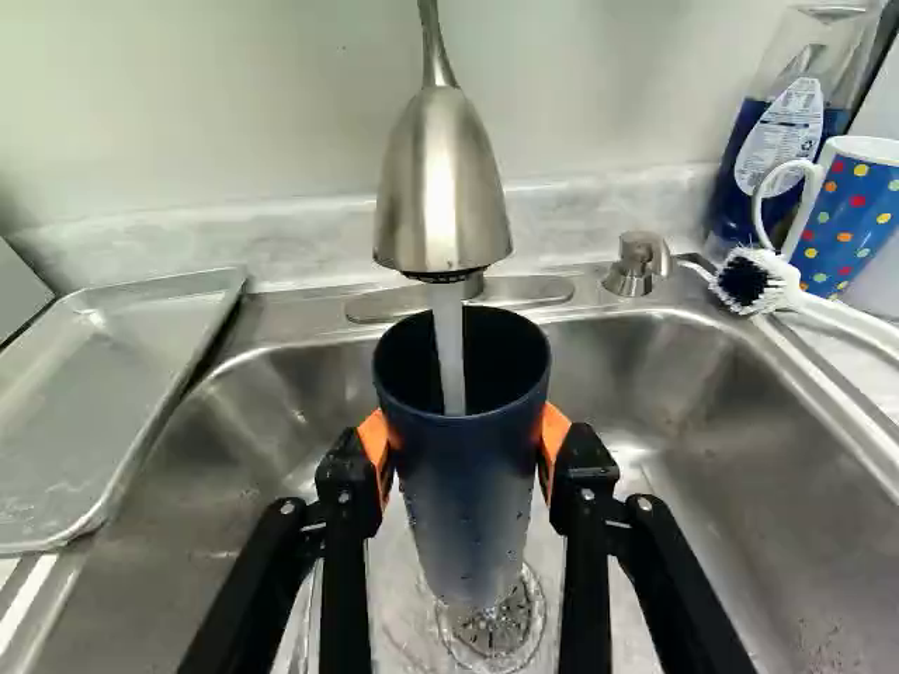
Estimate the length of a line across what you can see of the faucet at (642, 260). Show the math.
Real size ≈ 7.2 cm
Edges: (628, 297), (653, 233)
Size in the image = √((653 - 628)² + (297 - 233)²) = 69 px
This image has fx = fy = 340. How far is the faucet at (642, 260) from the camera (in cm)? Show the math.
Distance = focal length × real size / size in the image = 340 × 7.2 / 69 = 35.5 cm
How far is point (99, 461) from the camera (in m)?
0.251
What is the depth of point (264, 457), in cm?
36.1
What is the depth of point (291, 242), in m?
0.403
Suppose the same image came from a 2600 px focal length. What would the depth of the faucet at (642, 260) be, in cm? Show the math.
Distance = focal length × real size / size in the image = 2600 × 7.2 / 69 = 271.3 cm
